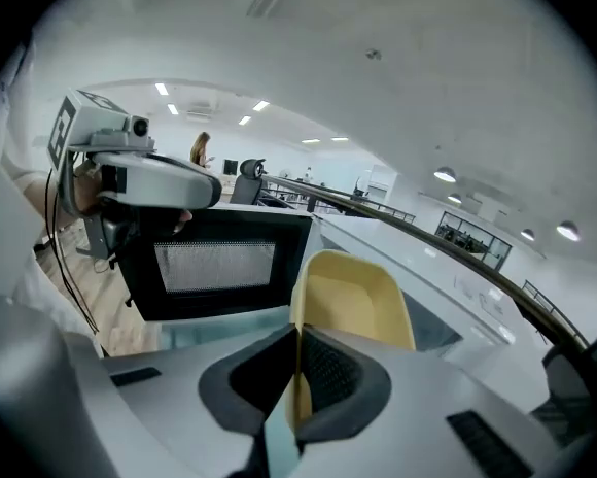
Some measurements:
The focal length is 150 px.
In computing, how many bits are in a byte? Eight bits
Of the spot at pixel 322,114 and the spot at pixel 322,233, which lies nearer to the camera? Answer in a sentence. The spot at pixel 322,233 sits closer.
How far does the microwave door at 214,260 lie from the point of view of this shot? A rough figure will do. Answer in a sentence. The depth is 10 inches.
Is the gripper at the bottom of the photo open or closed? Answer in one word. Closed
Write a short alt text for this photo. A fisheye view from a gripper near a yellow container and an open microwave in a bright office.
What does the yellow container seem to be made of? Plastic
